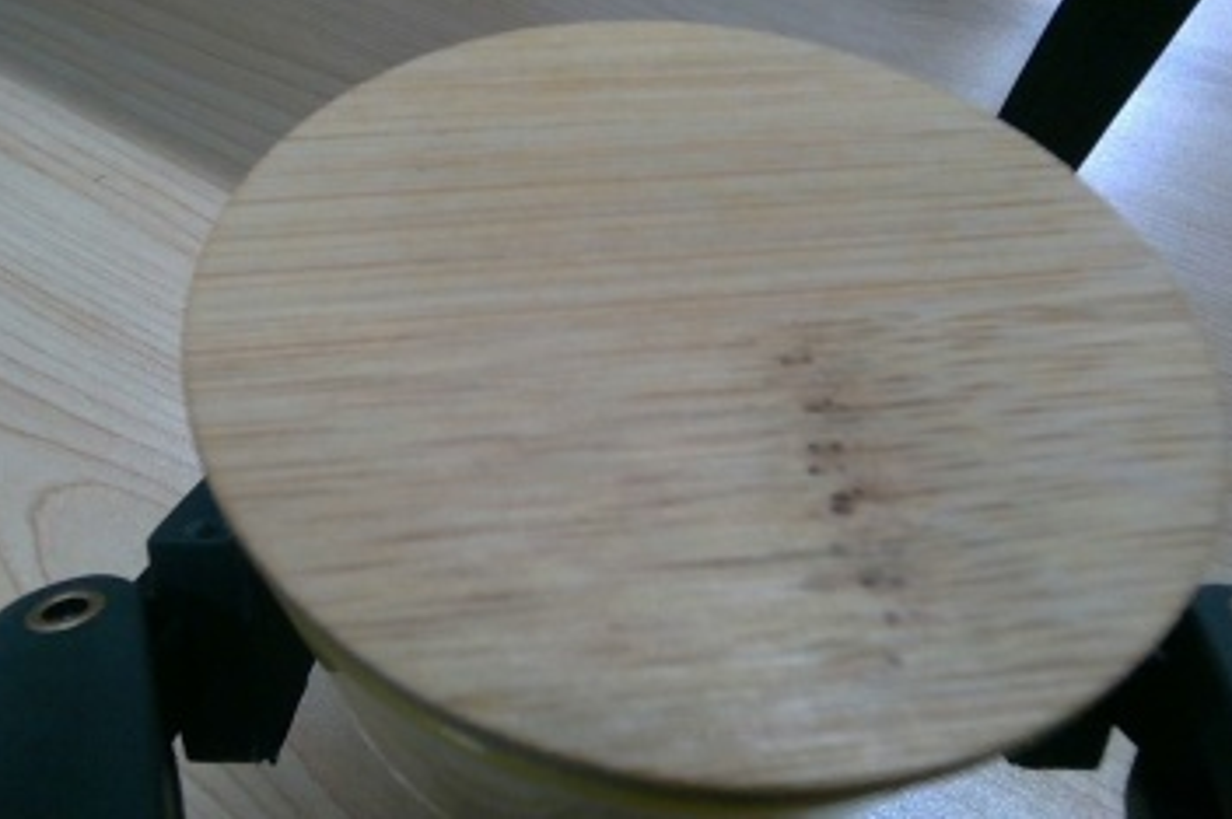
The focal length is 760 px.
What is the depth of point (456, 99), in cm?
6.0
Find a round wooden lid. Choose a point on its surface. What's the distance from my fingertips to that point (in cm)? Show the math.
Where the fingertips would meet: at (600, 442), depth ≈ 11.2 cm
Round wooden lid: at (705, 397), depth ≈ 4.4 cm
Ahead = object depth − fingertip depth = 4.4 − 11.2 = -6.8 cm
Right of the fingertips ≈ 0.1 cm
Down from the fingertips ≈ -0.7 cm
Distance = √(ahead² + right² + down²) = √((-6.8)² + 0.1² + (-0.7)²) = 6.8 cm
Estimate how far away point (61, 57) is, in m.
0.225
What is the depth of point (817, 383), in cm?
4.4
